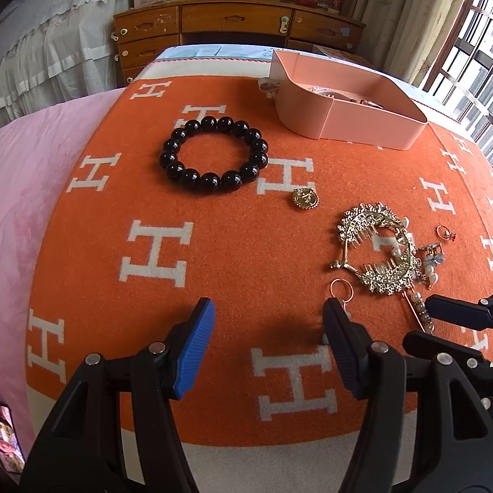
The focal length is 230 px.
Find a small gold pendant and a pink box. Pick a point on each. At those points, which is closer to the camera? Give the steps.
Small gold pendant: at (304, 197), depth ≈ 16.8 cm
Pink box: at (312, 115), depth ≈ 18.8 cm
Depths: 16.8 < 18.8
Closer to the camera: small gold pendant
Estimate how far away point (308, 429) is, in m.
0.100
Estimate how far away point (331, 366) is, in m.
0.121
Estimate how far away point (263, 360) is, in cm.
11.8
